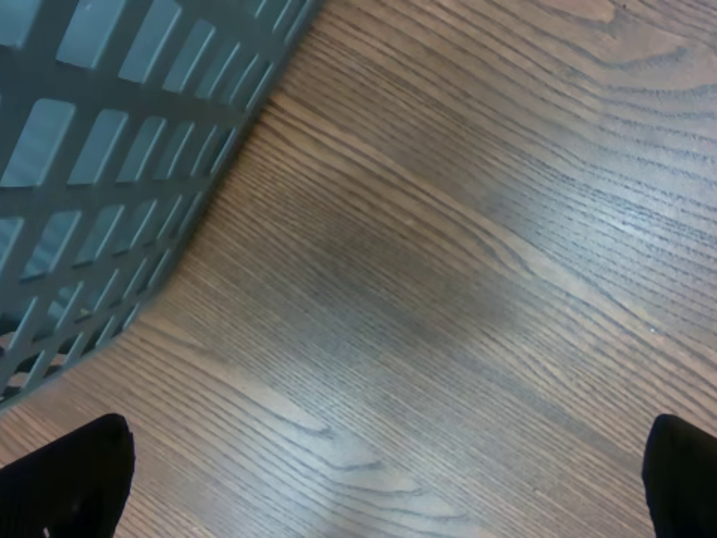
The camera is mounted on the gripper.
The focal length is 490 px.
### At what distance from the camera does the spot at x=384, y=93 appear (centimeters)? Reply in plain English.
The spot at x=384, y=93 has a depth from the camera of 26.9 cm.

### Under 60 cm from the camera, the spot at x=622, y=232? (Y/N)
Y

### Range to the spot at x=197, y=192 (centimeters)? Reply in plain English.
Along the camera's viewing axis, the spot at x=197, y=192 is 27.5 cm out.

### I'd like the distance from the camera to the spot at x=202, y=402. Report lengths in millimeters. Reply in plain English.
The spot at x=202, y=402 has a depth from the camera of 326 mm.

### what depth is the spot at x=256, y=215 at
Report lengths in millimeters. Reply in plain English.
The range from the camera to the spot at x=256, y=215 is 297 mm.

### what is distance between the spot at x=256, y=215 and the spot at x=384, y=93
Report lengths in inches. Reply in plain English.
The real-world distance between the spot at x=256, y=215 and the spot at x=384, y=93 is approximately 4.1 in.

